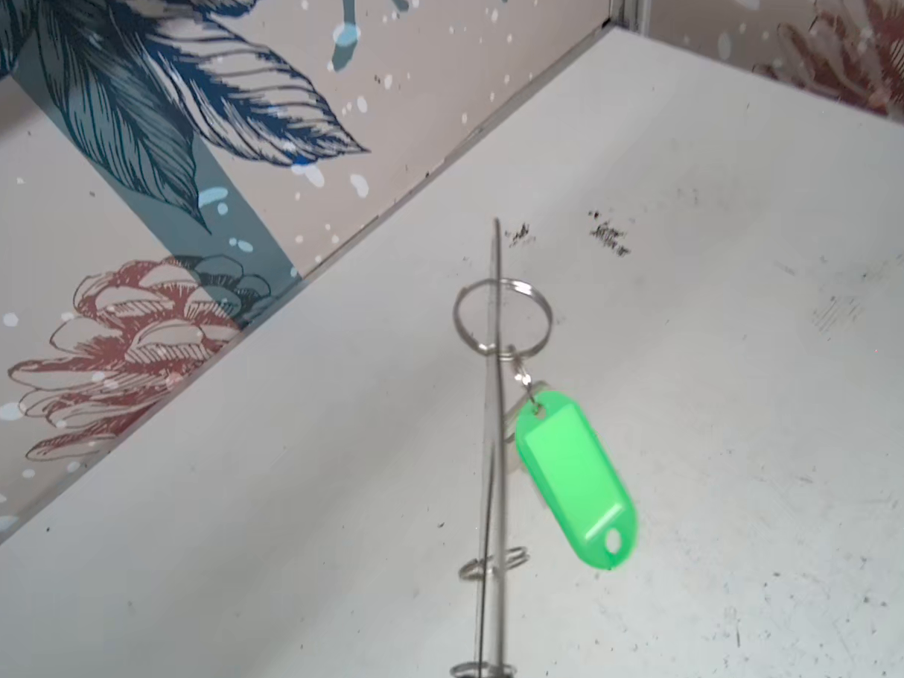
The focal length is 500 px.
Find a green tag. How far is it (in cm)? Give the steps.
Pixel: (561, 453)
Edges: (544, 499), (609, 461)
Span in pixels = √((609 - 544)² + (499 - 461)²) = 75 px
Actual span ≈ 2.1 cm
Depth = focal length · actual span / span in pixels = 500 · 2.1 / 75 = 14.0 cm
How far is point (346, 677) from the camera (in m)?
0.363
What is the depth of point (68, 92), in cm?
37.1
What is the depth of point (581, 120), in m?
0.597
